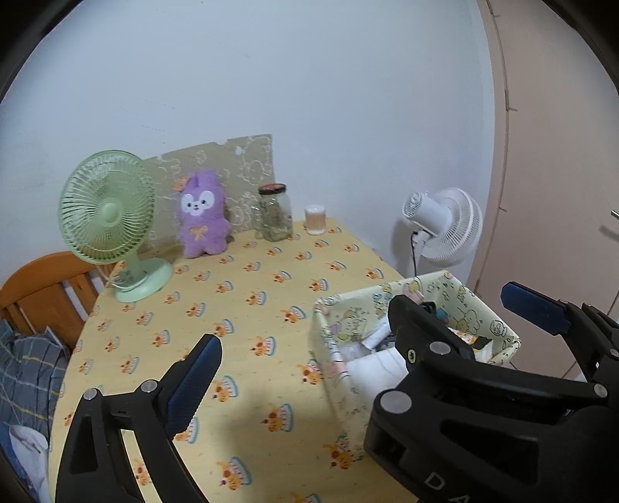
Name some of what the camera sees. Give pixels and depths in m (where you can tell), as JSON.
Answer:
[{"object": "green desk fan", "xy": [112, 221], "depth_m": 0.302}, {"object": "purple plush toy", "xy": [201, 215], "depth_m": 0.530}, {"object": "glass jar", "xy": [275, 213]}, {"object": "yellow-clothed table", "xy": [240, 302], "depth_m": 0.414}, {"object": "pale yellow fabric basket", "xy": [341, 321], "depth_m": 0.274}]

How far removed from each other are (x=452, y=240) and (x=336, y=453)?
27.06 inches

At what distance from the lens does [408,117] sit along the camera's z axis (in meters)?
0.660

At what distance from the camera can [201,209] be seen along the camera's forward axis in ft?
1.737

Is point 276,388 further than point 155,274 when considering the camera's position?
No

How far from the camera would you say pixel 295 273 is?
48.3 cm

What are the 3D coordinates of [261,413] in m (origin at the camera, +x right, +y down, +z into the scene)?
(-0.059, 0.166, 0.238)

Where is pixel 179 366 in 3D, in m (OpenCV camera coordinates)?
(-0.053, 0.039, 0.080)

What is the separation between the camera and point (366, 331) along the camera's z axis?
0.291 metres

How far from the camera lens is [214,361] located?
99 mm

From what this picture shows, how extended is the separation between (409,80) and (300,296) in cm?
81.0

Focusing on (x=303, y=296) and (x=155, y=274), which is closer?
(x=303, y=296)

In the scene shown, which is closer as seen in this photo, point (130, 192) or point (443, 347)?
point (443, 347)

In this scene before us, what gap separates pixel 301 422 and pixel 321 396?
0.042 m

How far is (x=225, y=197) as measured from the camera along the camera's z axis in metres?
0.573

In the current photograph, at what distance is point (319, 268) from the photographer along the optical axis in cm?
49.4

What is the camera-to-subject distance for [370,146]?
682mm

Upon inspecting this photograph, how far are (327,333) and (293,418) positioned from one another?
0.116 m
